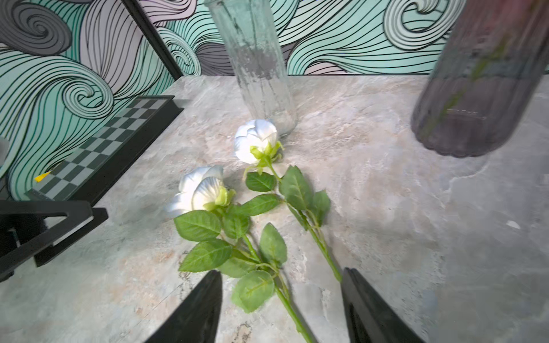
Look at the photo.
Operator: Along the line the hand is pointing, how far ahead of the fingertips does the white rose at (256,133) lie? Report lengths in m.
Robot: 0.21 m
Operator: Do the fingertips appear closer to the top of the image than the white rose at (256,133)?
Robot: no
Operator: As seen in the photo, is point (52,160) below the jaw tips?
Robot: no
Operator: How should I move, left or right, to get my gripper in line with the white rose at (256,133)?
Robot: left
